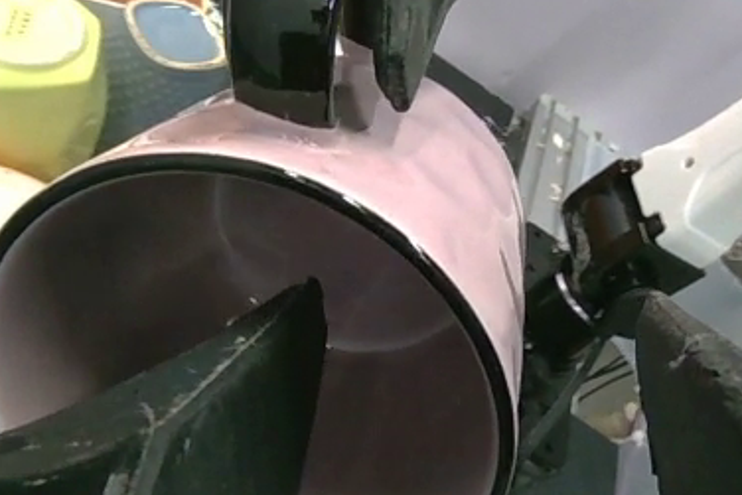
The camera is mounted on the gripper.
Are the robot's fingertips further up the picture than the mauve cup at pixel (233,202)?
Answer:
nope
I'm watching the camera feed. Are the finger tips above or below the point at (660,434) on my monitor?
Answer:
above
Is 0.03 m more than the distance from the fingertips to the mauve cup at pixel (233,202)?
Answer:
nope
